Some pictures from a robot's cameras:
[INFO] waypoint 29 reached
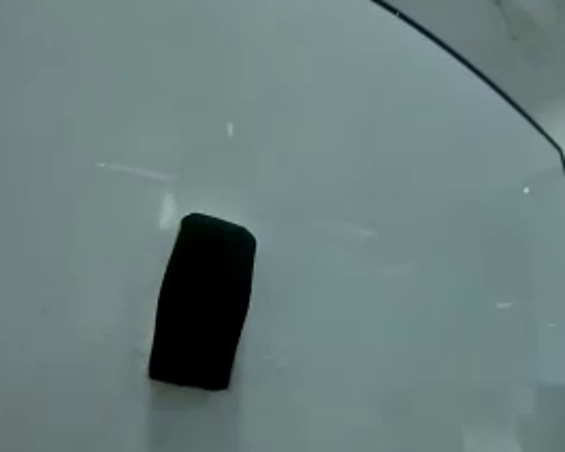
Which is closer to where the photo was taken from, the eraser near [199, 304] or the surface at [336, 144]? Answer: The eraser near [199, 304].
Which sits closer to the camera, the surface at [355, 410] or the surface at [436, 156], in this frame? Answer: The surface at [355, 410].
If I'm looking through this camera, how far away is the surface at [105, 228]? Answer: Approximately 0.223 m.
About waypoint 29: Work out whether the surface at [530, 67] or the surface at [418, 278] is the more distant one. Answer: The surface at [530, 67].
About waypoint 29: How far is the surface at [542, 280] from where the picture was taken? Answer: Approximately 0.428 m.
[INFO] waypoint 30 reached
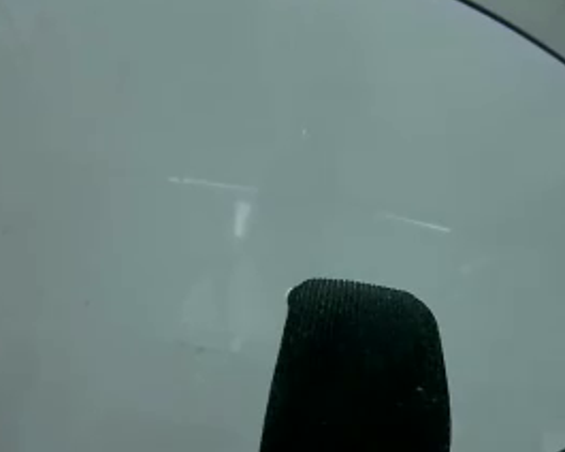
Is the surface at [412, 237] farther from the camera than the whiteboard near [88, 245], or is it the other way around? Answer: The surface at [412, 237].
